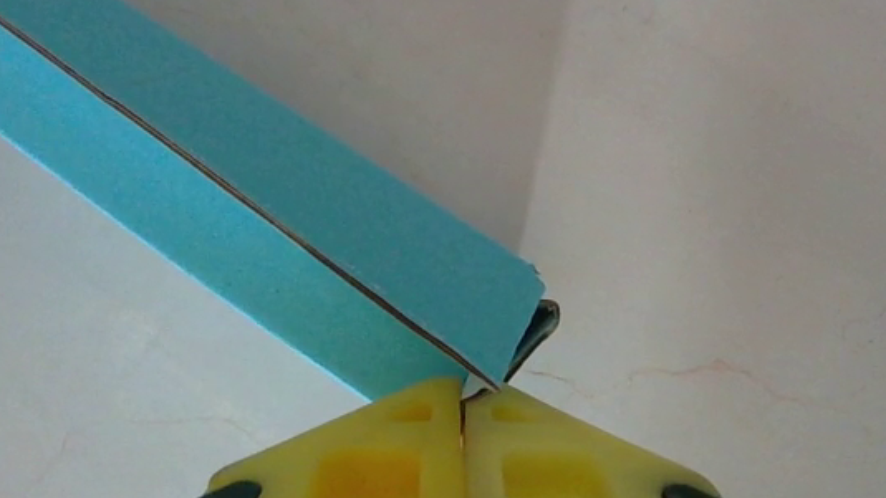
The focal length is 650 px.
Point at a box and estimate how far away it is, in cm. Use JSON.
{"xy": [346, 263], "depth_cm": 9.5}
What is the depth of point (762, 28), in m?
0.225
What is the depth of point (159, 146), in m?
0.100
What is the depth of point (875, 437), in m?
0.210
